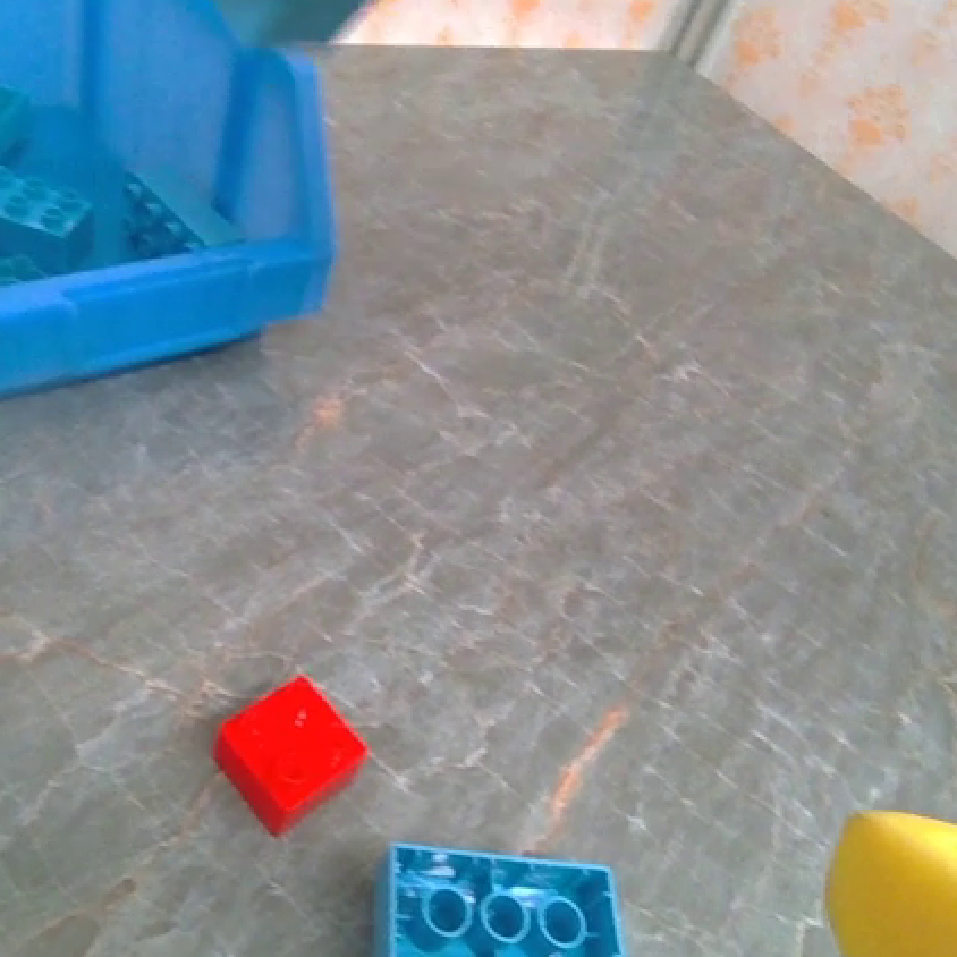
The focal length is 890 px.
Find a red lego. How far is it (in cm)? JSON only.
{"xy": [286, 751], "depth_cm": 25.3}
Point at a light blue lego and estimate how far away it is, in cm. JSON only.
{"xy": [493, 926], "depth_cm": 23.7}
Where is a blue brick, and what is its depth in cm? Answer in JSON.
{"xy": [14, 214], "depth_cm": 37.6}
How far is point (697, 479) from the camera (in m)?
0.410
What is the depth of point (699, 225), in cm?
59.0
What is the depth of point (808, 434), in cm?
45.8
